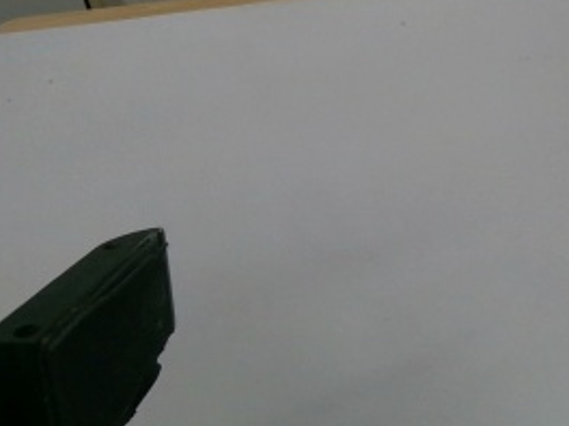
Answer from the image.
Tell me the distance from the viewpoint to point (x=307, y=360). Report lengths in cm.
16.6
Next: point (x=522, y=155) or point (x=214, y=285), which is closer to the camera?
point (x=214, y=285)
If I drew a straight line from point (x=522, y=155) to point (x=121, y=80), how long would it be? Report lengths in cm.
25.7
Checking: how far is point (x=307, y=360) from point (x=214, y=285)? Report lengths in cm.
5.1
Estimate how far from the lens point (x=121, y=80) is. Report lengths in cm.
32.4
